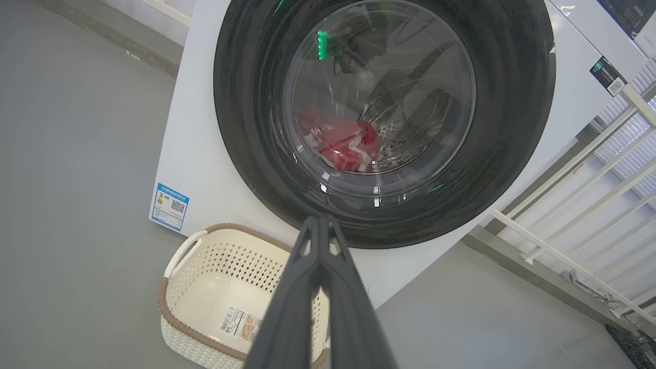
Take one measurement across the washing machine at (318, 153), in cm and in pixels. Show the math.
True span ≈ 67.2 cm
Edges: (161, 153), (559, 153)
Apparent span = 559 − 161 = 398 px
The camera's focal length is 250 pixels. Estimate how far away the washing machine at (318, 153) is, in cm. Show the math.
Distance from the camera = focal length × true span / apparent span = 250 × 67.2 / 398 = 42.2 cm
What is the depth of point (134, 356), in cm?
36.4
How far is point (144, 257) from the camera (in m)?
0.489
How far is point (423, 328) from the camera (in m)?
0.712
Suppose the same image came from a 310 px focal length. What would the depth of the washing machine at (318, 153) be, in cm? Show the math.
Distance from the camera = focal length × true span / apparent span = 310 × 67.2 / 398 = 52.3 cm
